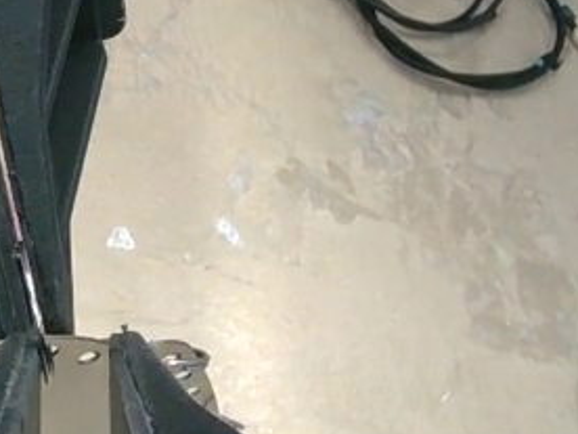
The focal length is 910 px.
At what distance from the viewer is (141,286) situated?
1.765 feet

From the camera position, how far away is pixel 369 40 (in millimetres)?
708

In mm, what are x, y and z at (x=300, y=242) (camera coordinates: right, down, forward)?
(4, 15, 595)

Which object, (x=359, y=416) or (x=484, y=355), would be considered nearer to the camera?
(x=359, y=416)

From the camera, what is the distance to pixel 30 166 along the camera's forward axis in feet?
0.485

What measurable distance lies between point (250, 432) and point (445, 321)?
156mm

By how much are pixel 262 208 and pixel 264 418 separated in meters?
0.136

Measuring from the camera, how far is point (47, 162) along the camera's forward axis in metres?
0.151

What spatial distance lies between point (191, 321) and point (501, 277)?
8.64 inches

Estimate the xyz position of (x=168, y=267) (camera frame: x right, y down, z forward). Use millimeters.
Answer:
(-74, 30, 551)

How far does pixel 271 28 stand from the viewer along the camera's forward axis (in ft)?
2.222

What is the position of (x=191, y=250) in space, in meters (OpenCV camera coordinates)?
(-0.061, 0.020, 0.563)

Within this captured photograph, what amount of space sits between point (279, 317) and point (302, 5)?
0.260m

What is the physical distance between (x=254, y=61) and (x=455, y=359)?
9.40 inches

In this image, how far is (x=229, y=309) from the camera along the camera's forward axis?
0.554 m

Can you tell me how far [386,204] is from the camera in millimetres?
637

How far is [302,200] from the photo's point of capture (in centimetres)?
61.2

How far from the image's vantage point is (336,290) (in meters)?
0.588

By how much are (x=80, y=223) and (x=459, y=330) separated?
24.7cm
